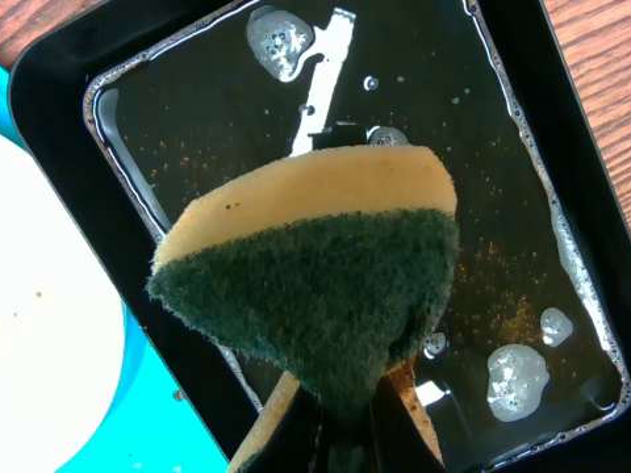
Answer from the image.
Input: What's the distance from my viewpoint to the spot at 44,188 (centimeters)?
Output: Around 19.2 centimeters.
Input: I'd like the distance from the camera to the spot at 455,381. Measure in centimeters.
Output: I'd say 21.1 centimeters.
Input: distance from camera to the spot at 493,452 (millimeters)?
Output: Approximately 218 millimeters.
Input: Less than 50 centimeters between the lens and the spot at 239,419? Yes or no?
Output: Yes
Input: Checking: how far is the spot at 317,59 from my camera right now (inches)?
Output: It's 7.2 inches away.
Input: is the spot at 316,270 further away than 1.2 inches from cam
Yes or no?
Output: Yes
